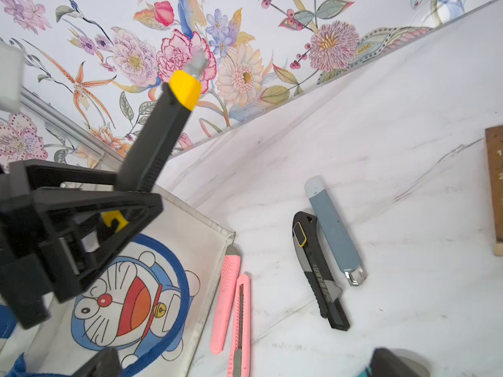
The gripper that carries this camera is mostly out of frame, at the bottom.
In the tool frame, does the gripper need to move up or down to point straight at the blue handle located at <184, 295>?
down

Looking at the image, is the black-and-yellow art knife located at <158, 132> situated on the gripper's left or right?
left

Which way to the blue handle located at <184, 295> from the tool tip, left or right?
left

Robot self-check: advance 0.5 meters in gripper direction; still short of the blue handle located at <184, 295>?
no

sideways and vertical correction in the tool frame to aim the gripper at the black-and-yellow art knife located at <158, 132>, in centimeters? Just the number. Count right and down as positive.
[-6.2, -5.6]

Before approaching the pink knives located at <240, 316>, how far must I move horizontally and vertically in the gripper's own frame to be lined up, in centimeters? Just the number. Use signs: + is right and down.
[-0.6, 20.3]

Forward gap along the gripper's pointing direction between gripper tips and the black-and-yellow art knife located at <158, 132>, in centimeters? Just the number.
12.7

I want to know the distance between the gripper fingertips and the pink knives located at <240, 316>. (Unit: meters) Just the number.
0.297

